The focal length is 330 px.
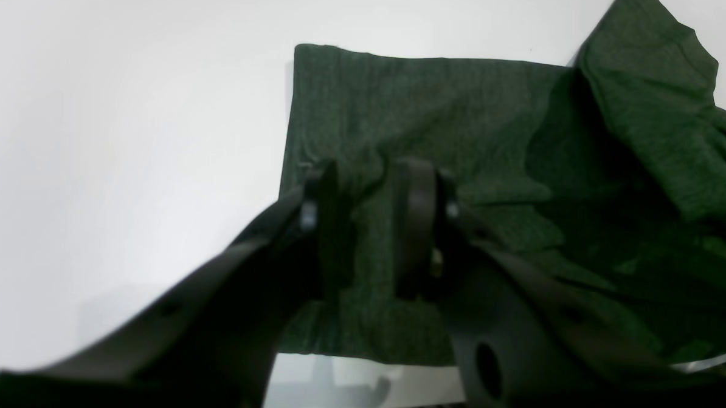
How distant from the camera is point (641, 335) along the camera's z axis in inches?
7.25

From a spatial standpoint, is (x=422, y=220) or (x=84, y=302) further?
(x=84, y=302)

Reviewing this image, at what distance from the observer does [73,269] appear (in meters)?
0.152

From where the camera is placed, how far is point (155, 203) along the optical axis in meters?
0.156

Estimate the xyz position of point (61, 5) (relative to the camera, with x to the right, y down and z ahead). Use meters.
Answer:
(-0.134, -0.088, 0.149)

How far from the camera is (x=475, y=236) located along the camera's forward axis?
0.269 feet

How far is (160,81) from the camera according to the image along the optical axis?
15.5cm

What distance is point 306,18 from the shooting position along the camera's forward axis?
0.163 meters

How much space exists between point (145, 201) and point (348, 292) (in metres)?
0.103

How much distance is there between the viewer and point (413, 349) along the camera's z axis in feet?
0.555

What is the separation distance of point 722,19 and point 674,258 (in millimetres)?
164

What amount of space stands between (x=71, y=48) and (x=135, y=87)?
0.102ft

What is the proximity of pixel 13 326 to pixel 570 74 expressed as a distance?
0.304m

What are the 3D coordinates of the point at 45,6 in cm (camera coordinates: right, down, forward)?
(-14.0, -8.7, 14.9)

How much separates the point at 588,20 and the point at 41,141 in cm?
28.9

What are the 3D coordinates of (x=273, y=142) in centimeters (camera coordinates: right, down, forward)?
(-4.3, -3.0, 16.2)

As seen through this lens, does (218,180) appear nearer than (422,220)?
No

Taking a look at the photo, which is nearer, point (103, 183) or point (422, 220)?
point (422, 220)

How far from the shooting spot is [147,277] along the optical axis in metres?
0.156

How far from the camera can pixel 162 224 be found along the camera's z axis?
0.156m

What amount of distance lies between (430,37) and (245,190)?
12.3cm
